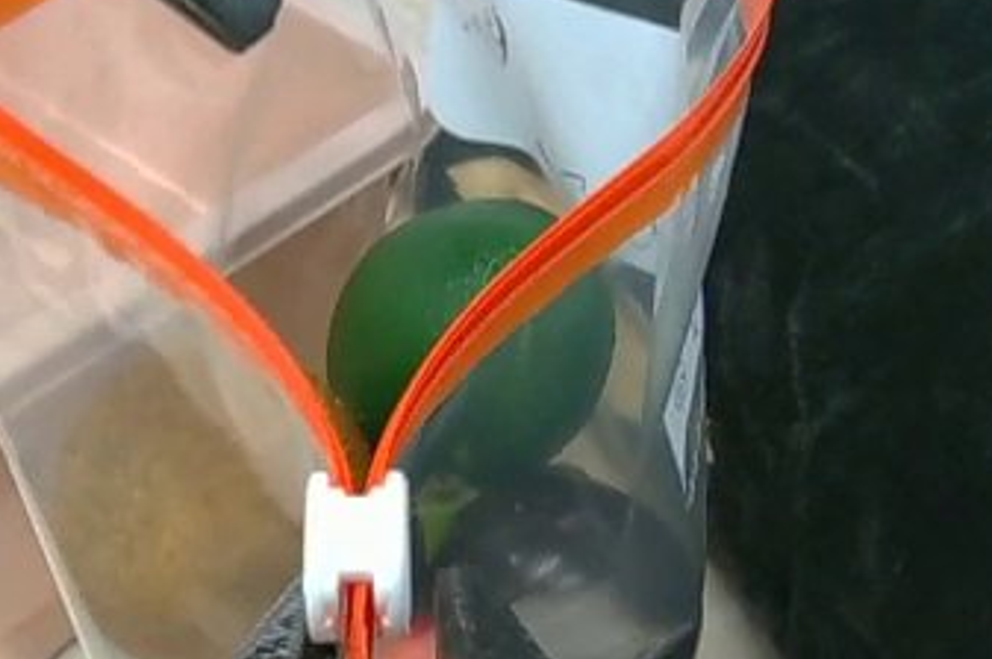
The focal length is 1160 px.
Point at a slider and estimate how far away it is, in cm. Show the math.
Location: (357, 548)
Opposite edges: (303, 558), (409, 554)
Span in the image = sqrt((409 - 303)^2 + (558 - 554)^2) = 106 px
Physical span ≈ 1.2 cm
Distance = focal length * physical span / span in the image = 1160 * 1.2 / 106 = 13.1 cm
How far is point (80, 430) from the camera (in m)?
0.173
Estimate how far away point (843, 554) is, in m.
0.293
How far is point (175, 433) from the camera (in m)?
0.165
